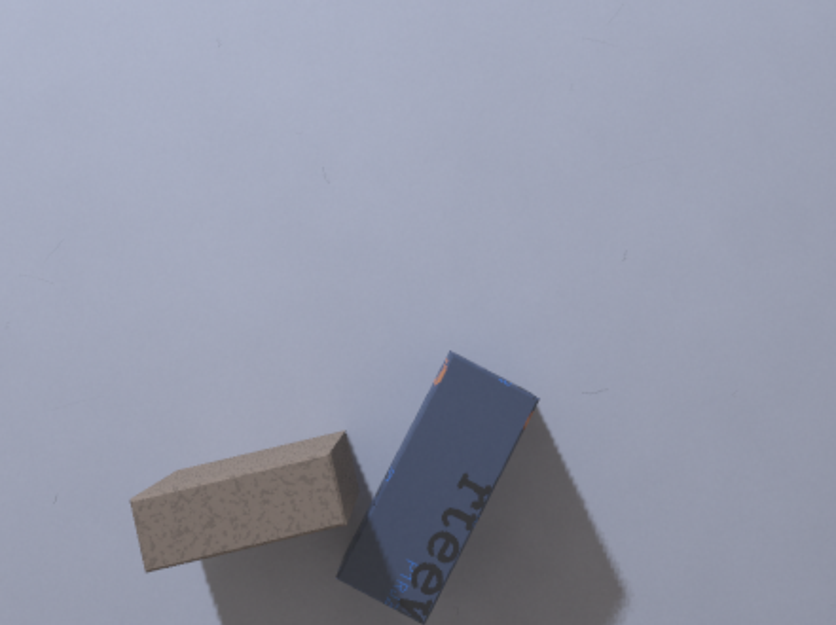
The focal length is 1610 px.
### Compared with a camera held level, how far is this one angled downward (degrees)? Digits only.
90

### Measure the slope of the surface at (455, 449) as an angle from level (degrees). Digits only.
0

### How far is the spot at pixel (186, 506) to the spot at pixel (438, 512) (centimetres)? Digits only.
8

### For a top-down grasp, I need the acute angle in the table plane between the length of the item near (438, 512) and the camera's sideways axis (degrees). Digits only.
62

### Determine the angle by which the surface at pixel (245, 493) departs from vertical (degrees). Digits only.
90

